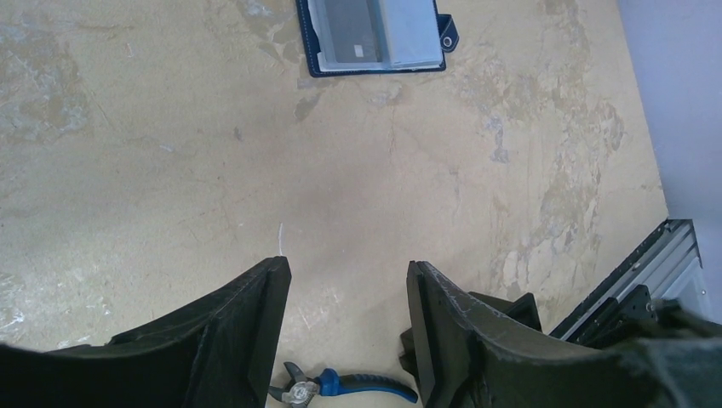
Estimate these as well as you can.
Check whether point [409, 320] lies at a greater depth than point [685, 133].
No
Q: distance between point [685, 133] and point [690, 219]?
~17.0 cm
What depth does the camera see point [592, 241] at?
~52.9 cm
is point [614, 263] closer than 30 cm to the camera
No
